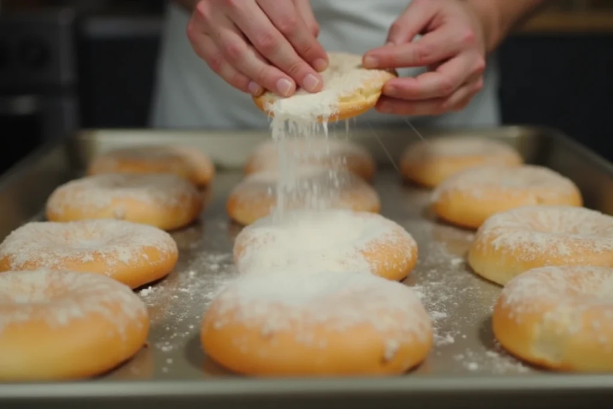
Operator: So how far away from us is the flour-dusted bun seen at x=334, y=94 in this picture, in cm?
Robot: Maybe 72.9 cm.
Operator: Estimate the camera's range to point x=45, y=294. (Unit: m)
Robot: Looks like 0.657 m.
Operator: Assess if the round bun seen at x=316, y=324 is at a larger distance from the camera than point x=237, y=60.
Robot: no
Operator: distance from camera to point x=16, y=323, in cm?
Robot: Looks like 60.4 cm.
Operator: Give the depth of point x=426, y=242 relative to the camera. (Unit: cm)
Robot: Approximately 82.6 cm.
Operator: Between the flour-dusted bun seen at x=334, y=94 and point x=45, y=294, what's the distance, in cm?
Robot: Roughly 21.6 cm in a straight line.
